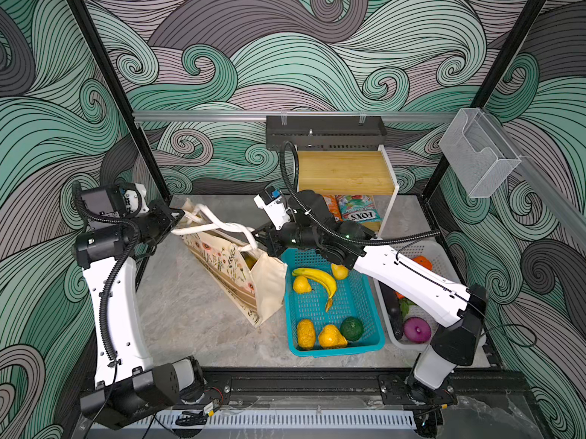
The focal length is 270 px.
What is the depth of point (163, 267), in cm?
99.2
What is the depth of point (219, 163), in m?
1.159
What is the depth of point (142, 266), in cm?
106.2
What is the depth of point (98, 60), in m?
0.814
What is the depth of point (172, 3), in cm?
74.6
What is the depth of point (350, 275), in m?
0.941
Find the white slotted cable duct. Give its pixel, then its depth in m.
(204, 419), 0.727 m
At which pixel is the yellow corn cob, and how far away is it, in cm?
(306, 334), 79.9 cm
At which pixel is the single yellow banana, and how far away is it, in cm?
(321, 277), 91.3 cm
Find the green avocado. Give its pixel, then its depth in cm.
(351, 328), 80.7 cm
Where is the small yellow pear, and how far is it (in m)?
(301, 284), 0.909 m
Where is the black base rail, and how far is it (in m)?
(219, 388), 0.744 m
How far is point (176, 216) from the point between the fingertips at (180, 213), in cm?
3.6
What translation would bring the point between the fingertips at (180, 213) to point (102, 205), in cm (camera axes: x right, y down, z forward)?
-5.6, -0.9, -21.3
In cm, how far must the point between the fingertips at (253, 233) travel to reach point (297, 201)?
22.7
